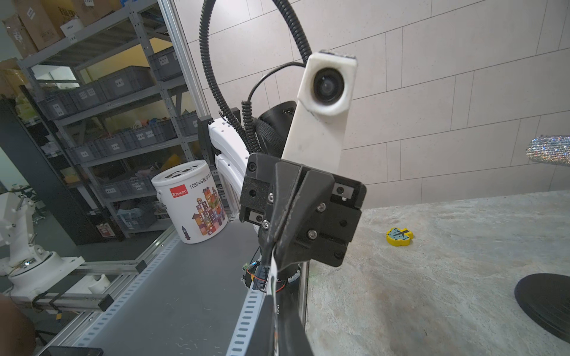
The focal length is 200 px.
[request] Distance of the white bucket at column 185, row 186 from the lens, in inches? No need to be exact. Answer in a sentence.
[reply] Relative to the camera, the white bucket at column 185, row 186 sits at a depth of 24 in.
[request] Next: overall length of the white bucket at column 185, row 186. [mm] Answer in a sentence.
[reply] The longest measurement of the white bucket at column 185, row 186 is around 266 mm.
